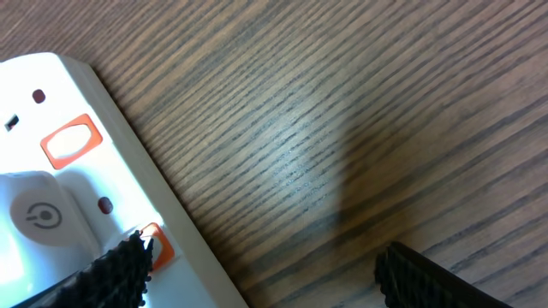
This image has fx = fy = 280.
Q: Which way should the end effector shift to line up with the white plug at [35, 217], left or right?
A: left
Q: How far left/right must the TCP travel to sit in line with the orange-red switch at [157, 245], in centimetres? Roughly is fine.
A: left by 4
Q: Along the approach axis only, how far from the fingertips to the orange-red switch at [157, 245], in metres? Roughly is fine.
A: 0.01
